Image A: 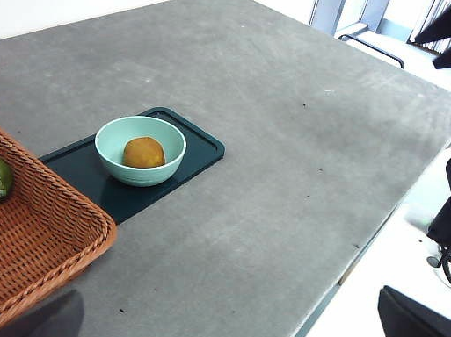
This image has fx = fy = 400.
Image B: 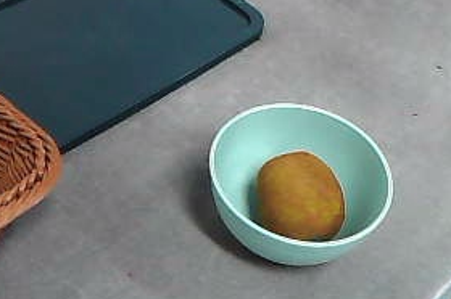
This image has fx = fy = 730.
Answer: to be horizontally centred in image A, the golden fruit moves right.
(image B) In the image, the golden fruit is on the right.
